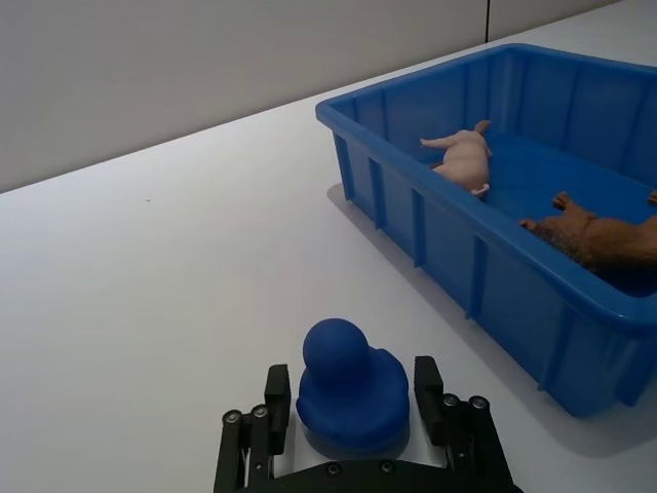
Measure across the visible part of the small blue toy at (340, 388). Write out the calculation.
True size ≈ 4.5 cm
Edges: (299, 388), (408, 388)
Size in the image = 408 − 299 = 109 px
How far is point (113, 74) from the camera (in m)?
0.408
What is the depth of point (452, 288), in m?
0.214
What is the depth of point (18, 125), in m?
0.394
